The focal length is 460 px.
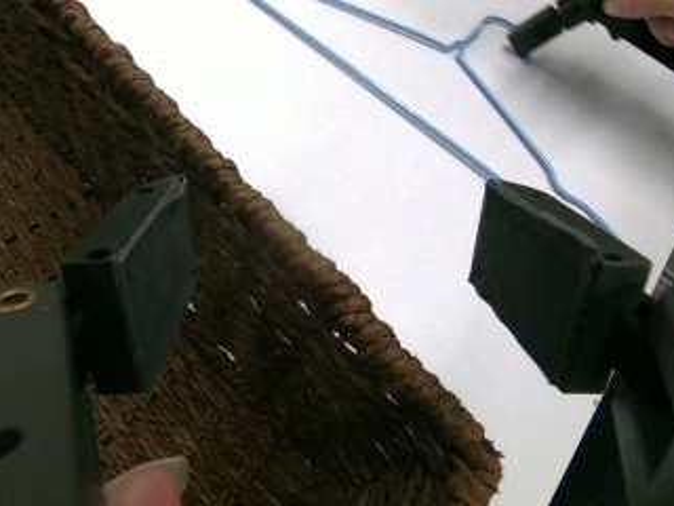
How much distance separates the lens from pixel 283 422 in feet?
0.63

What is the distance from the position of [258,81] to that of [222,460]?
9.41 inches

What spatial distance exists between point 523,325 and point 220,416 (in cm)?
14.4

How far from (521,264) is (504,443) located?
171 millimetres

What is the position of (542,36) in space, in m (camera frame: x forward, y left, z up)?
(0.405, -0.177, 0.187)

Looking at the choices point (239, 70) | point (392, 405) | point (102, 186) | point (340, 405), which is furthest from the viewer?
point (239, 70)

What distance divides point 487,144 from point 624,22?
152 millimetres

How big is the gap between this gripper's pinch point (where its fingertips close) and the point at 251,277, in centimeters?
4.0

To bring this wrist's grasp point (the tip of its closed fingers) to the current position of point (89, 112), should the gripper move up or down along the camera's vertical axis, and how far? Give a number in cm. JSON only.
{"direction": "up", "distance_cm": 4.7}

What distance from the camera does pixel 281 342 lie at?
147 mm

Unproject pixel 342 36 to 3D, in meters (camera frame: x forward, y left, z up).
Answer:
(0.364, -0.004, 0.172)

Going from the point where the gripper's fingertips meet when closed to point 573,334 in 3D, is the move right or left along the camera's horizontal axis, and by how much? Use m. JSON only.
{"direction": "right", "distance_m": 0.044}

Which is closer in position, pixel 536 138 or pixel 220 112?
pixel 220 112

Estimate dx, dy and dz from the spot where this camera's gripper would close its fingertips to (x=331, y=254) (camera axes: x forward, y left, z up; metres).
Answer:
(0.152, 0.002, -0.005)

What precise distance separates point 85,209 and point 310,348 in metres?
0.16

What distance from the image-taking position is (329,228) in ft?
0.88

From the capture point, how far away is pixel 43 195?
0.22 meters

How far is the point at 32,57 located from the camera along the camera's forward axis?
178mm

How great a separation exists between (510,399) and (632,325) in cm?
18.9

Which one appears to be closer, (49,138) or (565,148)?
(49,138)

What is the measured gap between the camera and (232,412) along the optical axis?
199mm

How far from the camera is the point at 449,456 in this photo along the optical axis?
0.10 meters

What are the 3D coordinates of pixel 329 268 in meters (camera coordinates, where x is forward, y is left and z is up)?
(0.112, 0.002, -0.004)

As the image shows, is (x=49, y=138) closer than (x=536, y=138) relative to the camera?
Yes

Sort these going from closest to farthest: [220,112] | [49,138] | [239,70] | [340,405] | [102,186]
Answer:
[340,405] → [102,186] → [49,138] → [220,112] → [239,70]

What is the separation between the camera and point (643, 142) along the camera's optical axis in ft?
1.36

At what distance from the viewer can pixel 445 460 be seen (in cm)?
10.5
